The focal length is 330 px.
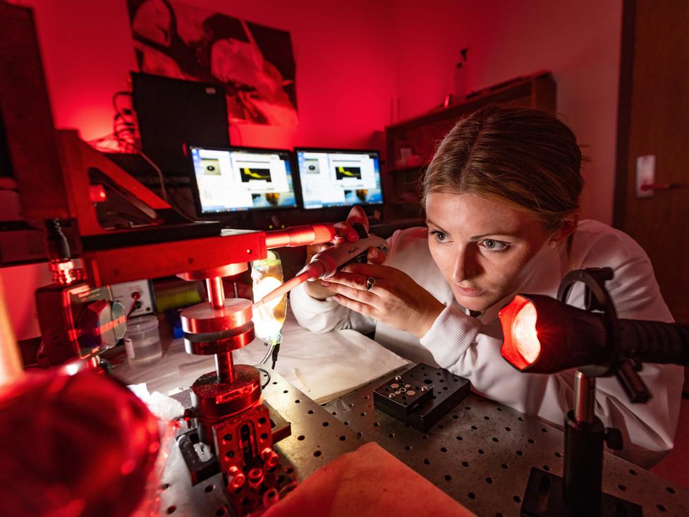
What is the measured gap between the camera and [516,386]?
1.97 feet

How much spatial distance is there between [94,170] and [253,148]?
147cm

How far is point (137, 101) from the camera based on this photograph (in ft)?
4.79

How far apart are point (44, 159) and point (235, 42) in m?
2.06

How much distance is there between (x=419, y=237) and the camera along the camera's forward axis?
1252 millimetres

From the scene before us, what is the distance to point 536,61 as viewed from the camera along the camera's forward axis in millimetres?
1976

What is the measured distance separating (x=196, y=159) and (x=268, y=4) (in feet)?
4.05

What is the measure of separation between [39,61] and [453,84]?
8.69 ft

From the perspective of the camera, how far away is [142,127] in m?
1.48

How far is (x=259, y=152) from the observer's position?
1738 millimetres

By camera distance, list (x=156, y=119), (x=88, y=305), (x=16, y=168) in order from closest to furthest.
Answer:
(x=16, y=168)
(x=88, y=305)
(x=156, y=119)

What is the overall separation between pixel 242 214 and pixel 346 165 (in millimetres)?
733

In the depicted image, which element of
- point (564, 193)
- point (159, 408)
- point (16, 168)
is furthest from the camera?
point (564, 193)

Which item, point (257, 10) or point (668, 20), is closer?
point (668, 20)

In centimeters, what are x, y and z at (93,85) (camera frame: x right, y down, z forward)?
(-118, -81, 156)

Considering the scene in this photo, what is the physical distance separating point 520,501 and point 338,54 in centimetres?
272

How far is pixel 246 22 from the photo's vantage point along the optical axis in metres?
1.97

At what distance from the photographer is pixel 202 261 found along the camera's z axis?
355 mm

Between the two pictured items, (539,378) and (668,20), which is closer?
(539,378)

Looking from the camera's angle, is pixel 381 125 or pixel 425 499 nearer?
pixel 425 499

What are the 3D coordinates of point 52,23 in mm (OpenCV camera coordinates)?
(-1287, -1037, 1465)

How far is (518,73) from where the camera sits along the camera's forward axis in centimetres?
207

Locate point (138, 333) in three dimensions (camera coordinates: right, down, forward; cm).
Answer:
(-61, 22, 98)
